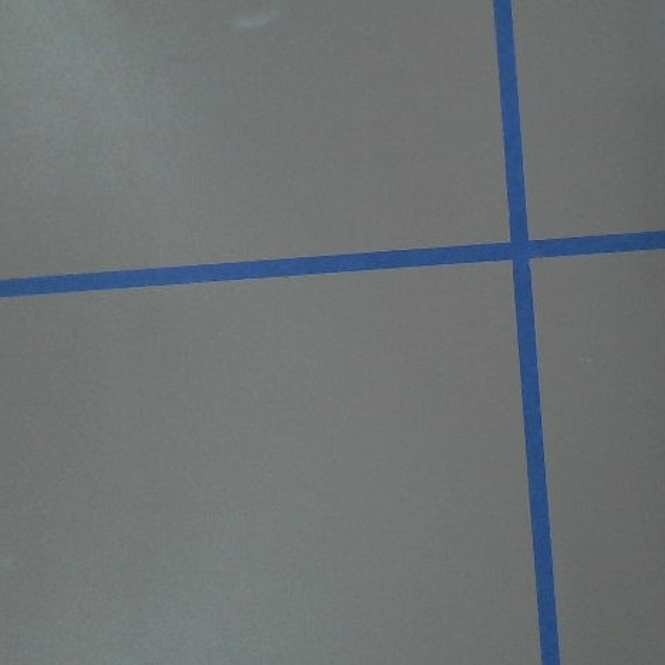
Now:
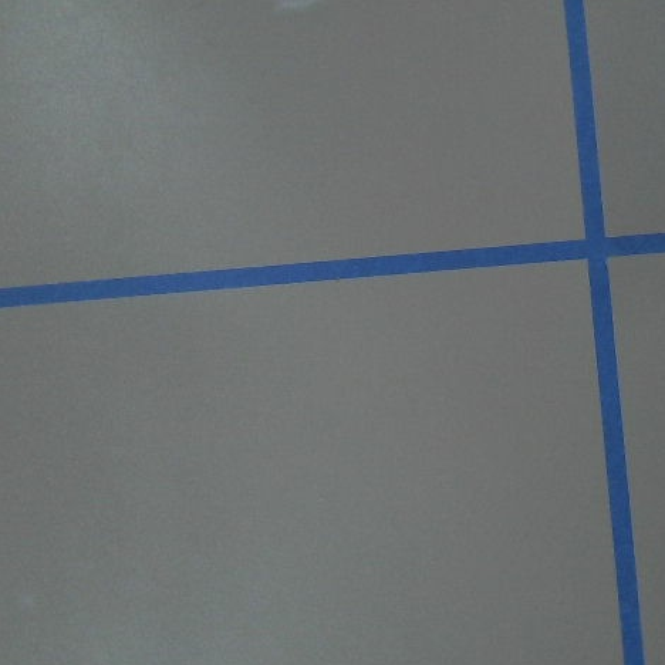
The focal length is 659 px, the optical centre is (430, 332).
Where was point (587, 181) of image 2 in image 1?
[513, 189]
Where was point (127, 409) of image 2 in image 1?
[96, 391]
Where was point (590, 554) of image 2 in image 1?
[510, 526]
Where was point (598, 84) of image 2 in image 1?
[525, 101]
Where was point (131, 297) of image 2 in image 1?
[100, 290]
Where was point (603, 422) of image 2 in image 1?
[524, 408]
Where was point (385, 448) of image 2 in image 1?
[328, 429]
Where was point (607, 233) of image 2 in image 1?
[530, 236]
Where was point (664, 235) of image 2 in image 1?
[582, 239]
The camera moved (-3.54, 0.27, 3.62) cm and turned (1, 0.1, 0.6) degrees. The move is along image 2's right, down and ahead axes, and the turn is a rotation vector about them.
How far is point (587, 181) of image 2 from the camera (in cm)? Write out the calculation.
Match in image 1: (513, 189)
Lens distortion: small
Without the rotation = (513, 189) rotated by (-1, -0.1, -0.6) degrees = (510, 200)
Disparity in x = 510 - 587 = -77 px
Pixels from centre = 510 - 430 = 80 px
Depth = (focal length · move right - pixels from centre · move ahead) / disparity = (659 · (-3.54) - 80 · 3.62) / (-77) = (-2332.86 - 289.6) / (-77) = -2622.46 / (-77) = 34.1 cm
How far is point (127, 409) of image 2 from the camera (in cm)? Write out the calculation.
Match in image 1: (96, 391)
Lens distortion: small
Without the rotation = (96, 391) rotated by (-1, -0.1, -0.6) degrees = (95, 406)
Disparity in x = 95 - 127 = -32 px
Pixels from centre = 95 - 430 = -335 px
Depth = (focal length · move right - pixels from centre · move ahead) / disparity = (659 · (-3.54) - (-335) · 3.62) / (-32) = (-2332.86 - (-1212.7)) / (-32) = -1120.16 / (-32) = 35.0 cm
